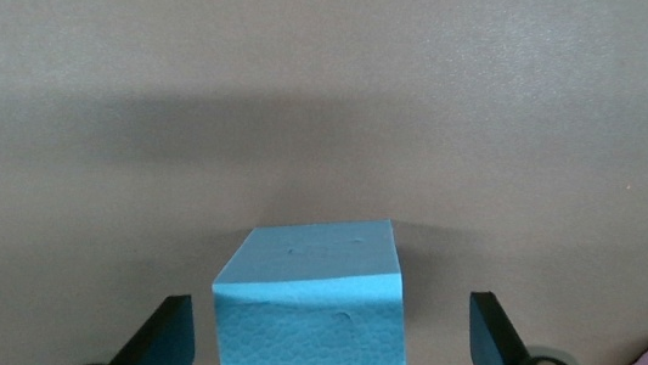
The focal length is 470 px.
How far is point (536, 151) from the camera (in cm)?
20.0
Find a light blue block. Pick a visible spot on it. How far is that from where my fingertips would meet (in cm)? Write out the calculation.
Where the fingertips would meet: at (332, 302), depth ≈ 16.4 cm
Light blue block: at (309, 296), depth ≈ 14.3 cm
Ahead = object depth - fingertip depth = 14.3 - 16.4 = -2.1 cm
Right of the fingertips ≈ -0.5 cm
Down from the fingertips ≈ -1.0 cm
Straight-line distance = √(ahead² + right² + down²) = √((-2.1)² + (-0.5)² + (-1.0)²) = 2.4 cm
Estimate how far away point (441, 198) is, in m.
0.202
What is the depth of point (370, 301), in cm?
14.3
